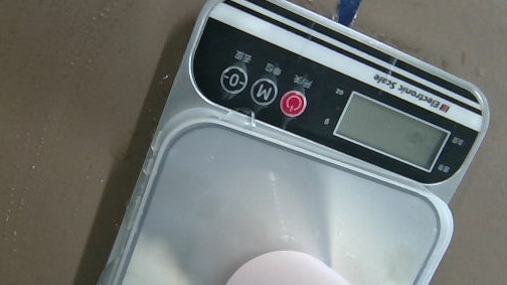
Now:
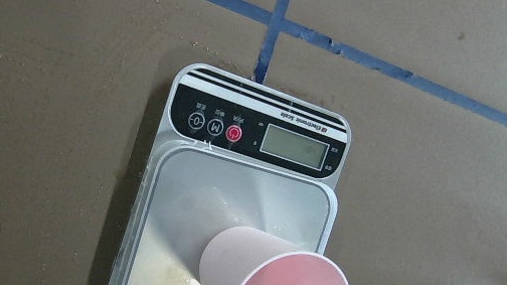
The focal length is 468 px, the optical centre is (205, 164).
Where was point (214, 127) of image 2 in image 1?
[262, 92]
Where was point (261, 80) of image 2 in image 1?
[347, 21]
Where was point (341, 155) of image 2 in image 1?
[468, 150]
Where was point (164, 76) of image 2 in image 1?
[192, 5]
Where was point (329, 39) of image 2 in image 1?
out of view
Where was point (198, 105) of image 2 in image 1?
[239, 54]
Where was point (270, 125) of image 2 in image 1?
[354, 94]
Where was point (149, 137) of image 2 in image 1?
[162, 100]
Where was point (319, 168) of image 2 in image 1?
[428, 168]
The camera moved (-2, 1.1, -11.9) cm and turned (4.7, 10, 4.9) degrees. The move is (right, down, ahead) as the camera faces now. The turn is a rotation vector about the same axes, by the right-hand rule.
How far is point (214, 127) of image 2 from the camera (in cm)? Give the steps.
Match in image 1: (262, 92)
Lens distortion: small
Corrected for the turn = (262, 92) rotated by (-4.7, -10, -4.9) degrees = (175, 130)
Disparity in x = 175 - 214 = -39 px
Pixels from centre = 175 - 205 = -30 px
Depth = (focal length * move right - pixels from centre * move ahead) / disparity = (468 * (-2) - (-30) * (-11.9)) / (-39) = (-936 - 357) / (-39) = -1293 / (-39) = 33.2 cm
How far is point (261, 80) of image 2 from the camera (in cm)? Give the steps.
Match in image 1: (347, 21)
Lens distortion: small
Corrected for the turn = (347, 21) rotated by (-4.7, -10, -4.9) degrees = (249, 59)
Disparity in y = 59 - 80 = -21 px
Pixels from centre = 59 - 164 = -105 px
Depth = (focal length * move down - pixels from centre * move ahead) / disparity = (468 * 1.1 - (-105) * (-11.9)) / (-21) = (514.8 - 1249.5) / (-21) = -734.7 / (-21) = 35.0 cm
